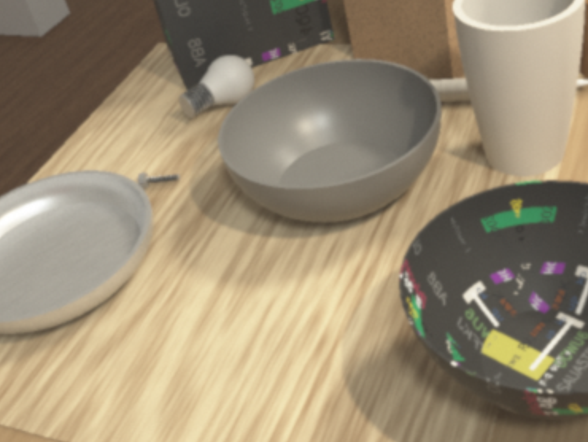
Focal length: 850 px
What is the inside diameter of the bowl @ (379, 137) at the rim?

0.114 m.

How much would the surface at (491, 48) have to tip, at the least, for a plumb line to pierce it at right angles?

88 deg.

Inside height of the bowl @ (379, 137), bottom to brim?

0.040 m.

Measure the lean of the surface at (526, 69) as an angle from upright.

4 deg.

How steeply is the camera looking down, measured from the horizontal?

39 deg.

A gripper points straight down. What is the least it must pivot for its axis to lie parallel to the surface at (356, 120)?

43 deg.

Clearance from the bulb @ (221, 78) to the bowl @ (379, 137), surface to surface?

0.055 m.

